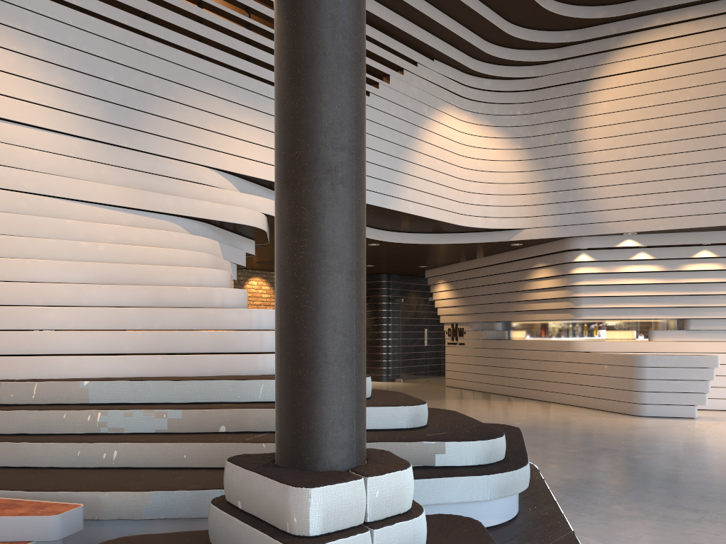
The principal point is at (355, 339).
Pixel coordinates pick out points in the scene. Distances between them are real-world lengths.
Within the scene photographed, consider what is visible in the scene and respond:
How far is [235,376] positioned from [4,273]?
73.1 inches

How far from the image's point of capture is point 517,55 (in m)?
9.57

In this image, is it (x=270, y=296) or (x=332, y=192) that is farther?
(x=270, y=296)

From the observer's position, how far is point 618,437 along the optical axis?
734cm

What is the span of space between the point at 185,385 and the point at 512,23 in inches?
303

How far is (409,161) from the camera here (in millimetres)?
8680

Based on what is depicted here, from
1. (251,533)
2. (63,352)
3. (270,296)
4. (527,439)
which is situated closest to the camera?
(251,533)

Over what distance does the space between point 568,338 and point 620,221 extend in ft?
8.02

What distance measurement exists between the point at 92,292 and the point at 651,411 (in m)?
7.75

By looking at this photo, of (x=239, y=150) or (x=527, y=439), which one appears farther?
(x=527, y=439)

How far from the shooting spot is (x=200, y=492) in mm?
3487

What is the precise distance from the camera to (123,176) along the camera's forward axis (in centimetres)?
551

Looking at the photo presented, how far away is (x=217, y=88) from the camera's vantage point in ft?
20.5

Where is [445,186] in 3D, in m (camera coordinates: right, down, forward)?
(1.34, -2.28, 9.30)

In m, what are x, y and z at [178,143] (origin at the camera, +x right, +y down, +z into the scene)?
(-1.68, -1.86, 5.92)

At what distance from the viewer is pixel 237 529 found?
2.38 metres

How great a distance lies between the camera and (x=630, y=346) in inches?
400

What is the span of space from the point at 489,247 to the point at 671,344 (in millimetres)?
3314

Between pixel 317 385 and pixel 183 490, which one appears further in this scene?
pixel 183 490

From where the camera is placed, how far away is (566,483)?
511 centimetres

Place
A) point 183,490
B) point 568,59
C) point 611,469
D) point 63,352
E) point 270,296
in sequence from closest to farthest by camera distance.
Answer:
1. point 183,490
2. point 63,352
3. point 611,469
4. point 568,59
5. point 270,296

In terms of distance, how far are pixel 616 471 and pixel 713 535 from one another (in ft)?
5.78

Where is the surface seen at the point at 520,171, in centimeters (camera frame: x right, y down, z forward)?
(262, -267, 992)
